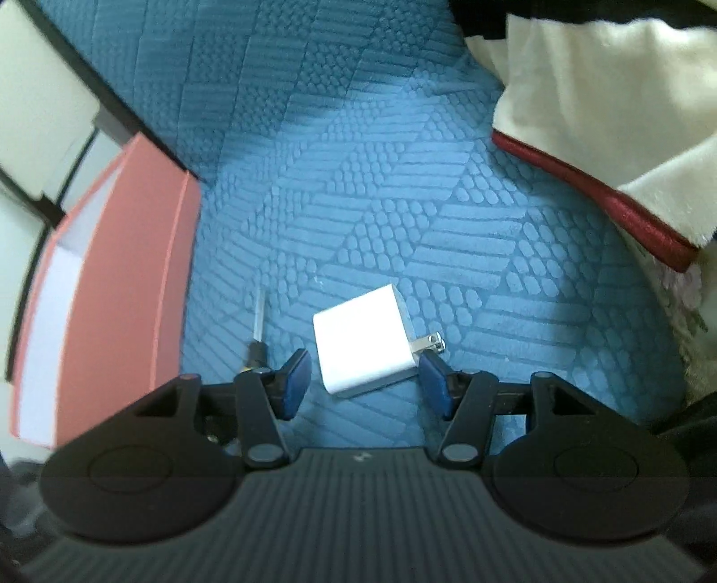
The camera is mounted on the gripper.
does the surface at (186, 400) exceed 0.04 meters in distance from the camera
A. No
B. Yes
B
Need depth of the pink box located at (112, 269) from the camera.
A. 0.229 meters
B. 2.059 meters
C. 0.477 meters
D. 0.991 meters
A
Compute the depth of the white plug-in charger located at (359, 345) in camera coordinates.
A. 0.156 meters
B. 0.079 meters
A
